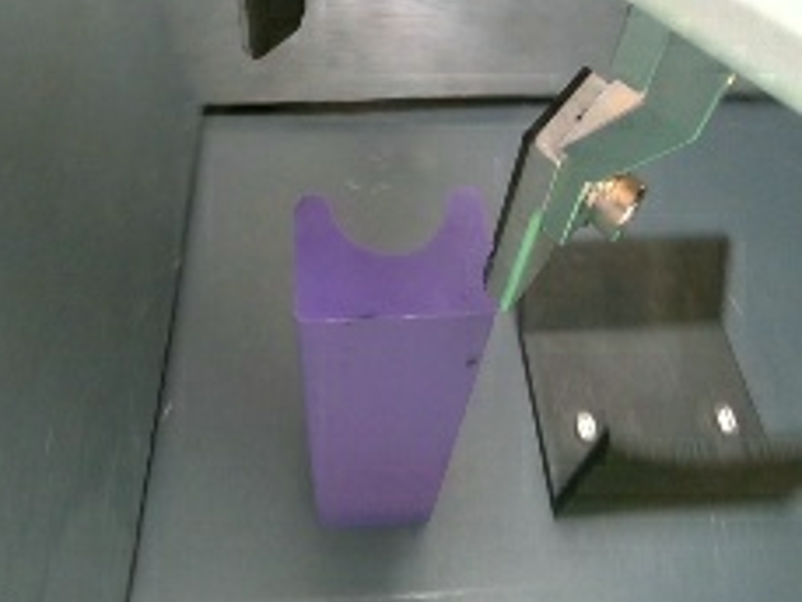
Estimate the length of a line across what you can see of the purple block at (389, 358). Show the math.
True size ≈ 5.5 cm
Endpoints: (301, 363), (480, 354)
Size in the image = √((480 − 301)² + (363 − 354)²) = 179 px
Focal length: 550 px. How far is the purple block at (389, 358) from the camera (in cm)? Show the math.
Depth = focal length × true size / size in the image = 550 × 5.5 / 179 = 16.9 cm
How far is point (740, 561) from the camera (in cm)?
26.5
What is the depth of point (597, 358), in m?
0.31
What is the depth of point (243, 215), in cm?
36.3
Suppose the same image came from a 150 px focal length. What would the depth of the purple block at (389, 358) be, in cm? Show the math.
Depth = focal length × true size / size in the image = 150 × 5.5 / 179 = 4.6 cm
